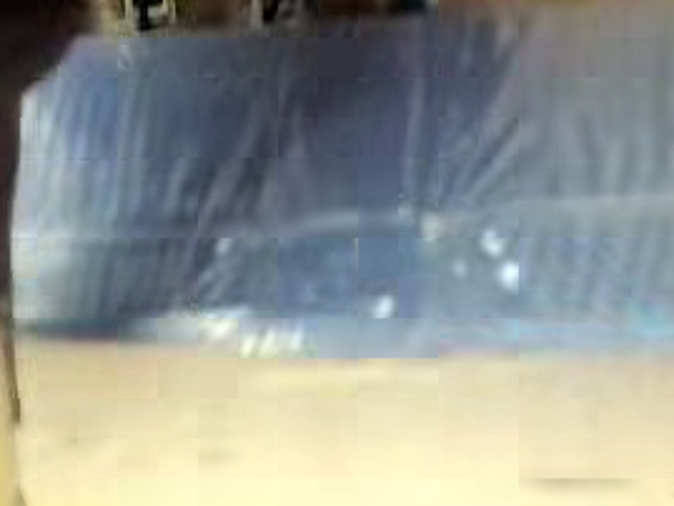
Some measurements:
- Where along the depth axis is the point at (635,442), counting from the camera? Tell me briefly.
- Maybe 5.4 in.
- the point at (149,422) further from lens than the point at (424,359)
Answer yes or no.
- Yes
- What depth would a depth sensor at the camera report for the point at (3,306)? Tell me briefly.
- I'd say 2.9 in.
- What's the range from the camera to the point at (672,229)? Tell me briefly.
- I'd estimate 4.0 in.
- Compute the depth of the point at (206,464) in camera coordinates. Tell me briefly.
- The depth is 6.6 in.
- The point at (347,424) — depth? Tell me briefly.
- 5.4 in, roughly.
